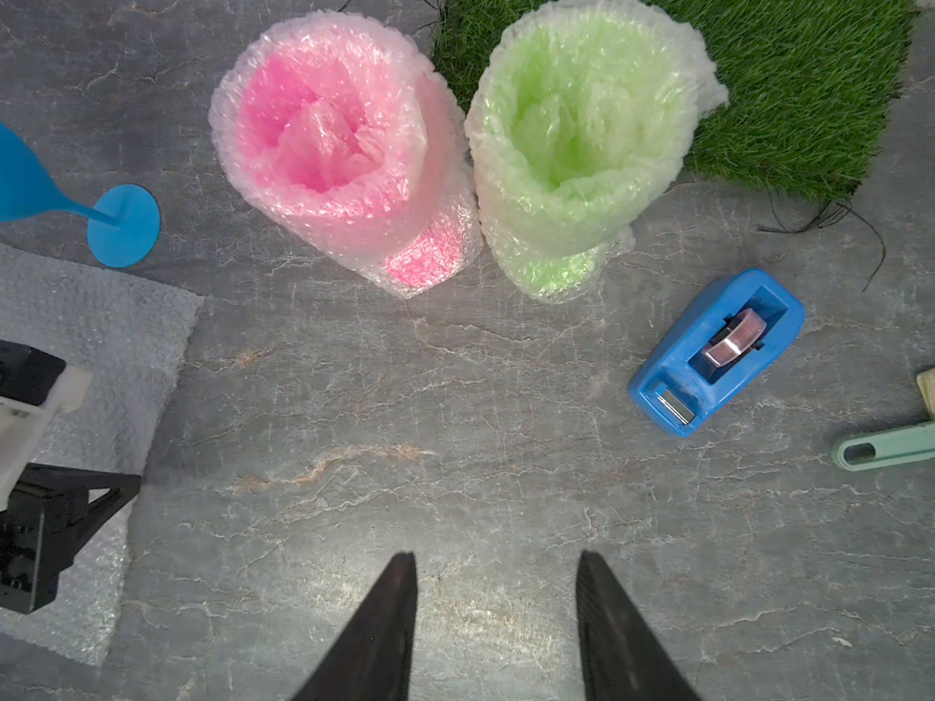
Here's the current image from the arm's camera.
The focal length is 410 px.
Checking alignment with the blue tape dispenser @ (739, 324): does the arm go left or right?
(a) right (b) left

a

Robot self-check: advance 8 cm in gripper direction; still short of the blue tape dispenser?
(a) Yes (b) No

a

